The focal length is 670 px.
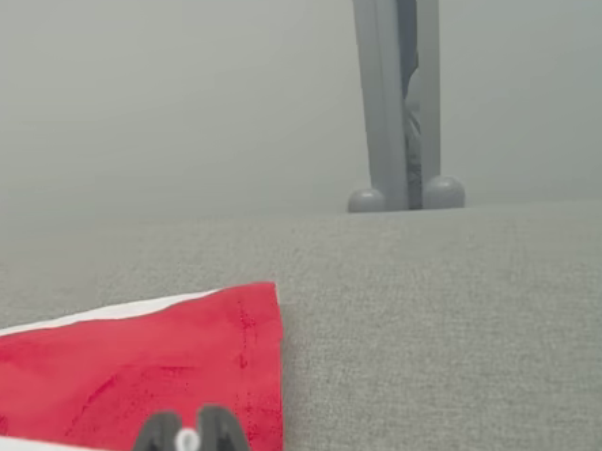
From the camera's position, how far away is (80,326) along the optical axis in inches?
12.15

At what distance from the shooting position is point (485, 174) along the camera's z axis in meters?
0.719

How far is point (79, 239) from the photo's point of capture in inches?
18.13

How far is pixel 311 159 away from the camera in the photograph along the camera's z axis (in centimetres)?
72.9

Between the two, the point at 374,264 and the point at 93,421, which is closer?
the point at 93,421

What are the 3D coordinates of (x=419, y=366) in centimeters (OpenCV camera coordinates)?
(4.8, 5.8, 28.1)

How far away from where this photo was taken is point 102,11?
687 millimetres

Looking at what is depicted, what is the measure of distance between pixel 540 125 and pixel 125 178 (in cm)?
42.4

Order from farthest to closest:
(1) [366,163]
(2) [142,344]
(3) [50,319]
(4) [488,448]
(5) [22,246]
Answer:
(1) [366,163], (5) [22,246], (3) [50,319], (2) [142,344], (4) [488,448]

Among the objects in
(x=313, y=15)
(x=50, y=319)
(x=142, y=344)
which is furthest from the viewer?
(x=313, y=15)

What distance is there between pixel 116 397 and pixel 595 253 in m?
0.237

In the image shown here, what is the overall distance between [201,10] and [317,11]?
0.108m

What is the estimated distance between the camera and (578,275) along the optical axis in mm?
331

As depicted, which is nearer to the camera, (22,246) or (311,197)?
(22,246)

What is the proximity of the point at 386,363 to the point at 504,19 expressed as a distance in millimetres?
444

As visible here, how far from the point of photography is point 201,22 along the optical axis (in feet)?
2.224

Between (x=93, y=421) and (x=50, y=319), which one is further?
(x=50, y=319)

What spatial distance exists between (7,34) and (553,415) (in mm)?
666

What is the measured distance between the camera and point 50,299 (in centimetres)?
37.8

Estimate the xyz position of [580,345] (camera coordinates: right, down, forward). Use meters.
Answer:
(0.110, 0.049, 0.283)

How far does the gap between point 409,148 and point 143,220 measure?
0.305 m

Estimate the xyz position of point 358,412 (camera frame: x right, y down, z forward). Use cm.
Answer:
(2.2, 7.2, 25.9)

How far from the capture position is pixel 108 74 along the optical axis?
71.8cm
